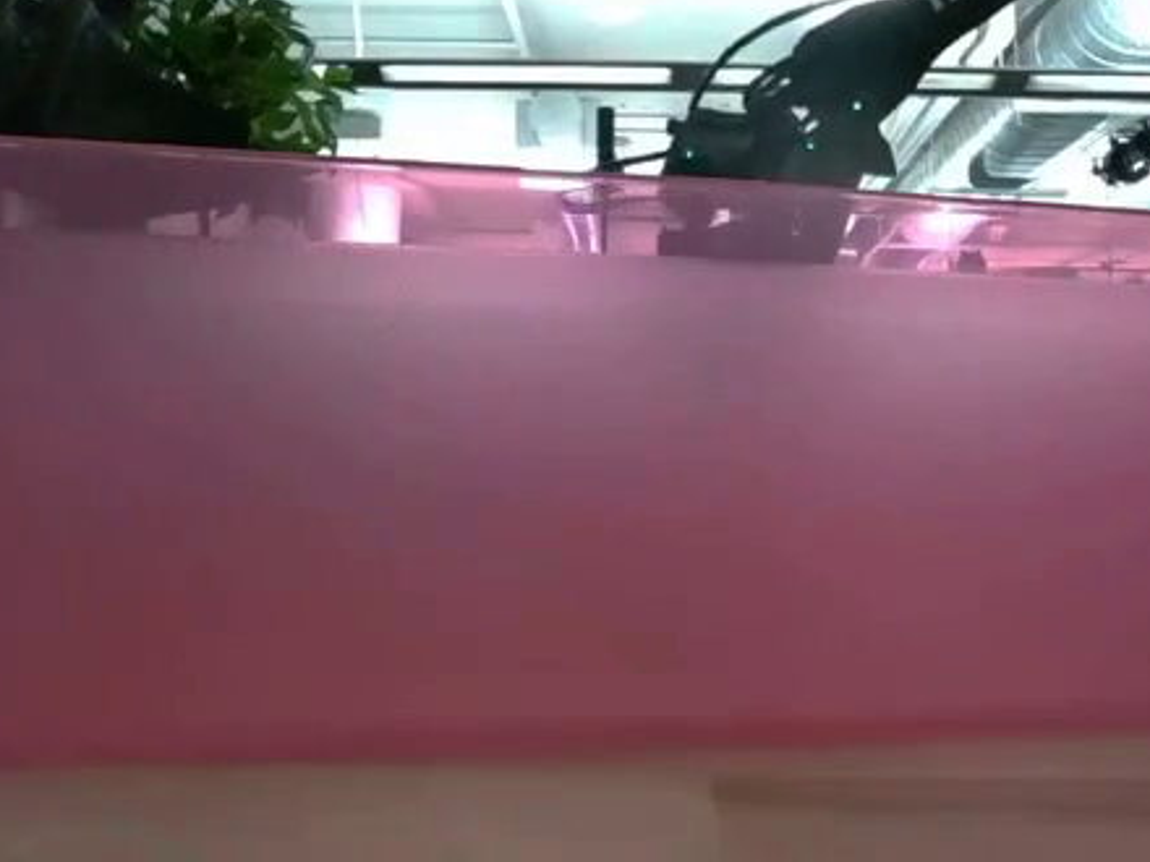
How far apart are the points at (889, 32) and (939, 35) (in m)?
0.036
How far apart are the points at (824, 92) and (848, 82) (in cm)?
1.7
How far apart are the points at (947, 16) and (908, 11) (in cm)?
2.4
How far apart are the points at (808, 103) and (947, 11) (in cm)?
9.6
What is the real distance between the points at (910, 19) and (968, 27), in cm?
4.3
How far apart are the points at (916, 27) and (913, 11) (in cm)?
1.1
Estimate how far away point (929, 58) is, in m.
0.553
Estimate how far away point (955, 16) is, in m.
0.527
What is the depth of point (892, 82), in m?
0.551
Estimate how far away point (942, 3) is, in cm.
52.3
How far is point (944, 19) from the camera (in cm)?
52.5
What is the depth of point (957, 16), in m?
0.529
